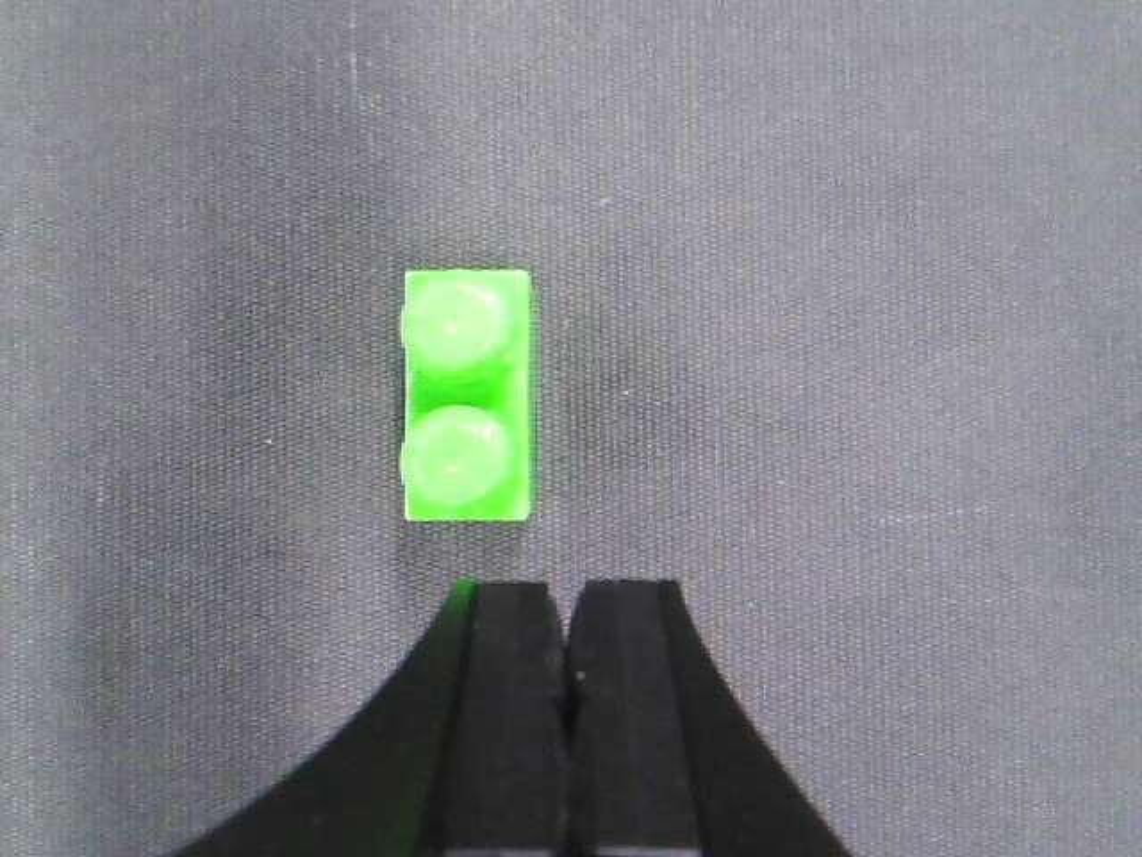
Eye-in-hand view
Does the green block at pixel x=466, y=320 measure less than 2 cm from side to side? no
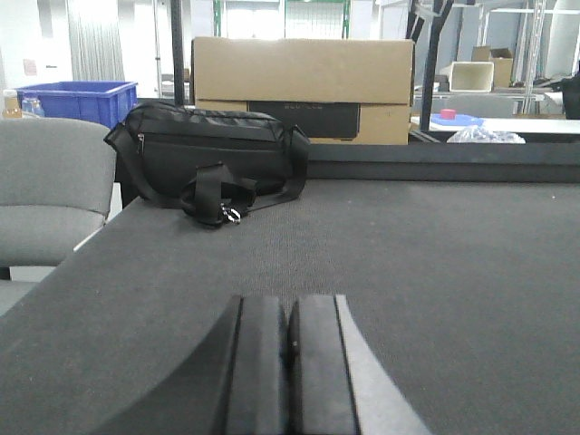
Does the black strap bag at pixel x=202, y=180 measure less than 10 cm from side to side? no
